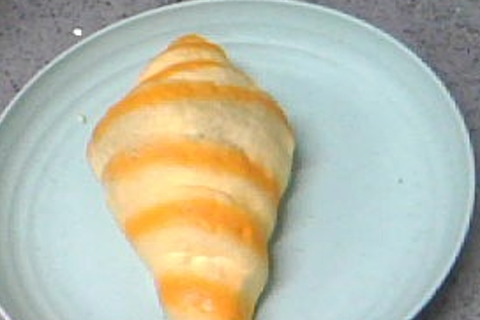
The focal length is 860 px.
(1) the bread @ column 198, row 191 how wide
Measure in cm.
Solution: 7.8 cm
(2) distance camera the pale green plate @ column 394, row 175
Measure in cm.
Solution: 35.5 cm
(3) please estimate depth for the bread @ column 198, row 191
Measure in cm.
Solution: 32.4 cm
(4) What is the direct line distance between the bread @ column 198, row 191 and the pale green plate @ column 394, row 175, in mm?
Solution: 88 mm
